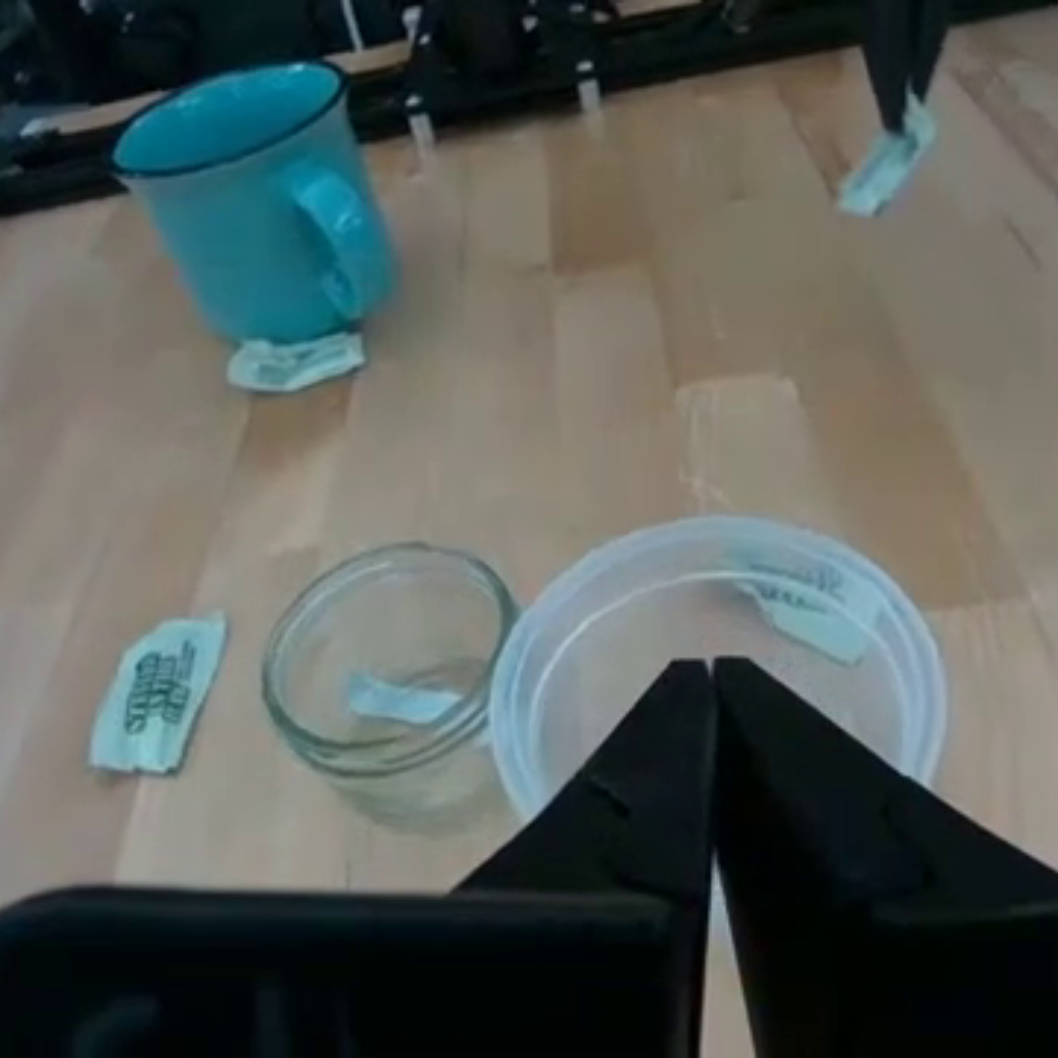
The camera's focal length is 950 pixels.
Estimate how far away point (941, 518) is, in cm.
31.8
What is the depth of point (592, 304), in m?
0.440
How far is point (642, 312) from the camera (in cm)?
42.9
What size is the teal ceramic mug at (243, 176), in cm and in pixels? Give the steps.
Physical size ≈ 13.0 cm
Endpoints: (216, 77), (289, 340)
Size in pixels = sqrt((289 - 216)^2 + (340 - 77)^2) = 273 px
